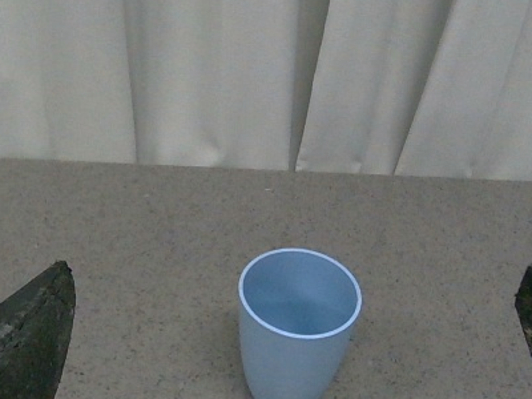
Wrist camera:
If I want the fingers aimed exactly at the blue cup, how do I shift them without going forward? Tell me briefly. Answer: Adjust 1.3 in to the right and 7.9 in down.
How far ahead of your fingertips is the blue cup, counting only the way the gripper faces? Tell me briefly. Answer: Roughly 8.6 in ahead of the tips.
